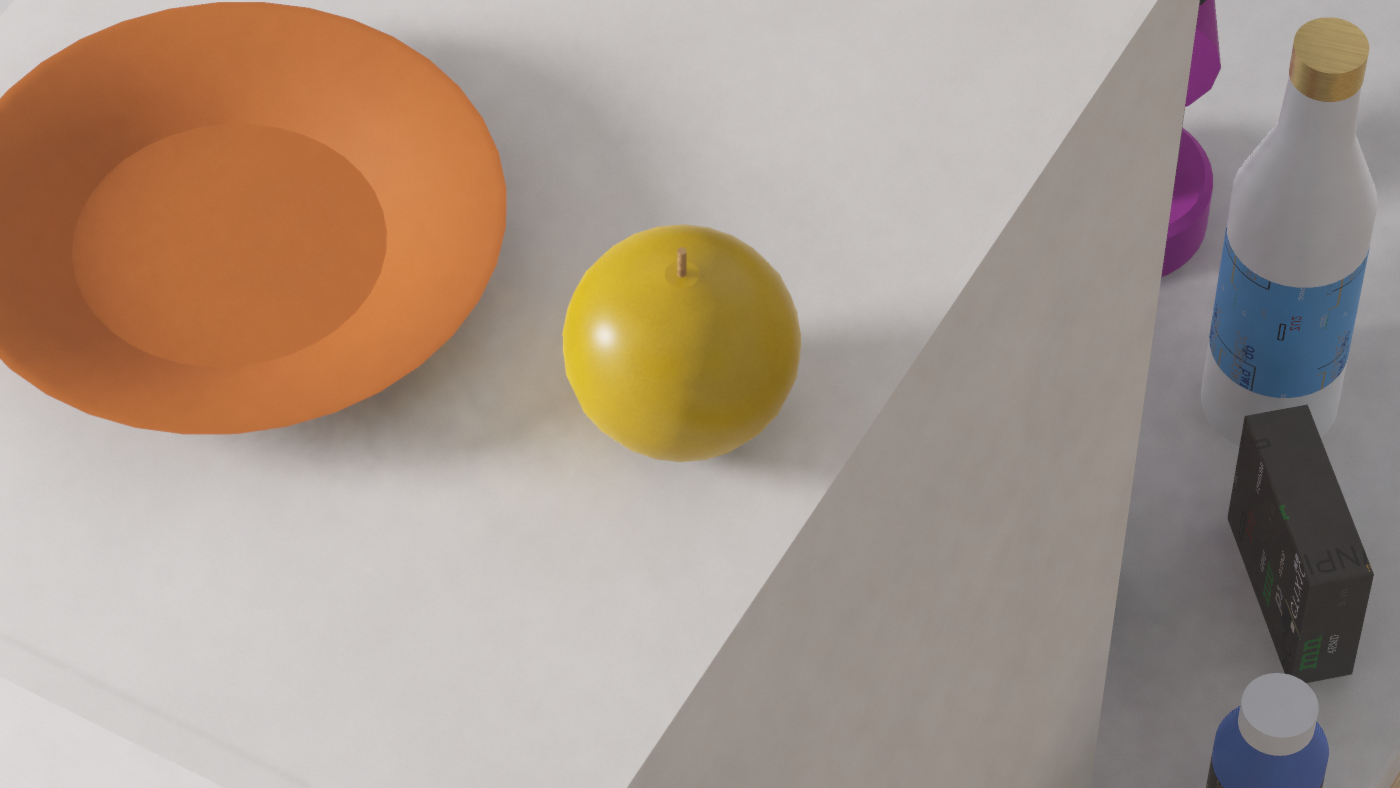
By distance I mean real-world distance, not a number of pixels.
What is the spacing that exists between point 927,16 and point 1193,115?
68.6cm

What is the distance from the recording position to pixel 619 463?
4.151 feet

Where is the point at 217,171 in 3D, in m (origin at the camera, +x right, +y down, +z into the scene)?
(-0.144, -0.067, 1.326)

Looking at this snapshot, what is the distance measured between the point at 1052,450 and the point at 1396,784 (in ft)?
4.882

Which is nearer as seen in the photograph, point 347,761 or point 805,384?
point 347,761

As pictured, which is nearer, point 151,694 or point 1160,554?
point 151,694

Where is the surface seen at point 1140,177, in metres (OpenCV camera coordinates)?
(0.144, -0.071, 1.449)

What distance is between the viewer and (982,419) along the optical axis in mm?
1390

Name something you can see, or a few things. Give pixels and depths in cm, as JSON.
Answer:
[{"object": "bottle", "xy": [1295, 244], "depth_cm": 181.0}]

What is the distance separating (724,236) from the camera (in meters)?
1.245

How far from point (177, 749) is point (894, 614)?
10.84 inches

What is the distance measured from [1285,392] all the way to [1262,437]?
58 mm

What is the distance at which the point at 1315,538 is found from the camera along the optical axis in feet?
5.912

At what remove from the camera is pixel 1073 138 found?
135.0 centimetres

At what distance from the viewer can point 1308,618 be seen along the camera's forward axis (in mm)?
1808

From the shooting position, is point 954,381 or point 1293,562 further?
point 1293,562

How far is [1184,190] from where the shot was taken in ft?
6.448

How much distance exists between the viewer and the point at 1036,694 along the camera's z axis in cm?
163.1
